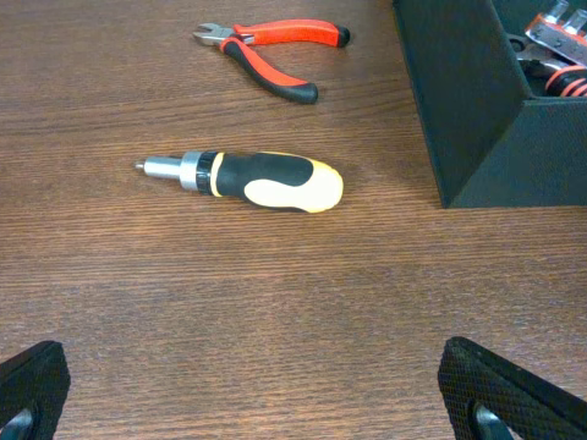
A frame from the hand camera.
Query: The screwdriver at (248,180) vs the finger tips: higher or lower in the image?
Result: The screwdriver at (248,180) is higher in the image.
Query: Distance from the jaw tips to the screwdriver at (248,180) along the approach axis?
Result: I'd say 12.0 cm.
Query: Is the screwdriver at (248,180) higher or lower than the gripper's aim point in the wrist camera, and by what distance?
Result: Should be 0.2 cm up.
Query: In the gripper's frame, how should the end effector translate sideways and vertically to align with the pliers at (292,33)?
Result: Shift 2.5 cm right and 6.8 cm up.
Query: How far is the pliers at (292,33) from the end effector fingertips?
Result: 25.1 cm away.
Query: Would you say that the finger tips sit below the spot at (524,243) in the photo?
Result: Yes.
